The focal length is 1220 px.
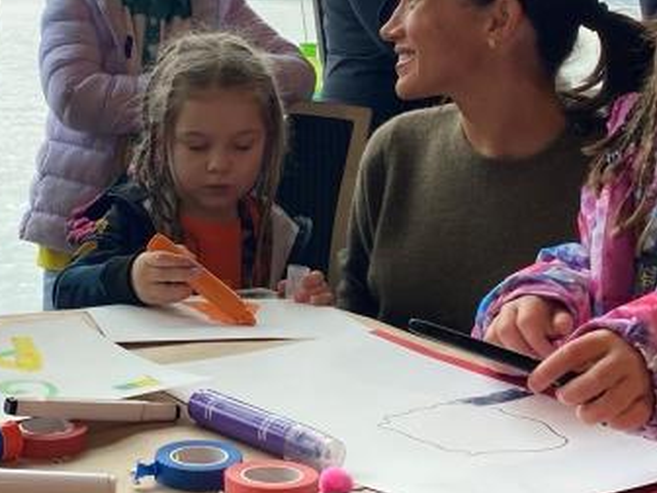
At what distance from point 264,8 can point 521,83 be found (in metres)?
2.18

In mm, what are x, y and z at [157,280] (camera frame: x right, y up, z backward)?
(-180, -37, -1286)

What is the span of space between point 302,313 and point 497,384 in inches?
12.7

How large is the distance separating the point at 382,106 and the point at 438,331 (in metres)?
1.37

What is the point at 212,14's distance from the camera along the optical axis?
2321 mm

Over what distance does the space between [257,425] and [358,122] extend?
3.90 ft

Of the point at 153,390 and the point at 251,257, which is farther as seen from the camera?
the point at 251,257

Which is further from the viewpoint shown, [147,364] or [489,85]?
[489,85]

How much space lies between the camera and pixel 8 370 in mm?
1012

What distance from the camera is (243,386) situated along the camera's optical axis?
0.99 m

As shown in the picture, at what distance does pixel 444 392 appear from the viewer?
99 centimetres

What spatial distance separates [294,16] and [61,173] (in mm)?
1784

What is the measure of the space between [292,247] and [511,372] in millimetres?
839

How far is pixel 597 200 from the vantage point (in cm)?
125

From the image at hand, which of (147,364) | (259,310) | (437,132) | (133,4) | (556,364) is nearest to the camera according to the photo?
(556,364)

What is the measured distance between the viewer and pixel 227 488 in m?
0.77

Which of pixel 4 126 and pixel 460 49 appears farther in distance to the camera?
pixel 4 126

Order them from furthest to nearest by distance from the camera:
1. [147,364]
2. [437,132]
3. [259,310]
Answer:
[437,132], [259,310], [147,364]

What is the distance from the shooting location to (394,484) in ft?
2.60

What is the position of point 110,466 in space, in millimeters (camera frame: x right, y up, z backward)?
(-147, -148, -821)

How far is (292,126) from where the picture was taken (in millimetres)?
2041

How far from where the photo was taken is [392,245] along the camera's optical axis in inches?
62.1

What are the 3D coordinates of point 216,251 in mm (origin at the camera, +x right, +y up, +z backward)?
(-156, -7, -1705)
